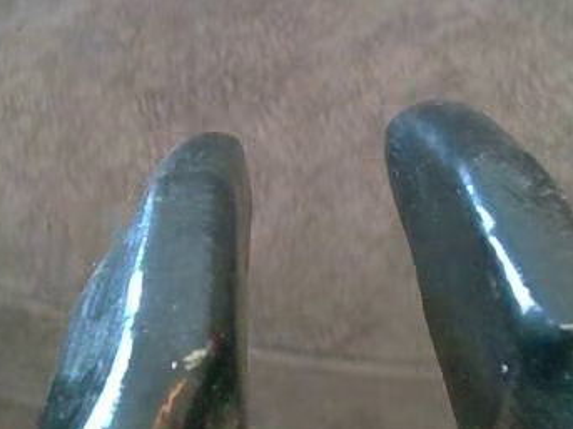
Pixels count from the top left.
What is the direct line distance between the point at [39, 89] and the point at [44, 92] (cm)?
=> 0.3cm
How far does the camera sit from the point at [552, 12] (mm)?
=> 231mm
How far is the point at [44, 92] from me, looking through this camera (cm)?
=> 23.9cm
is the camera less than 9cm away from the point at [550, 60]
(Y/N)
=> N
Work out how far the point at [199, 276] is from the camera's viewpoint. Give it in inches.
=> 2.4in
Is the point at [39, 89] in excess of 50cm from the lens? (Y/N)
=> N
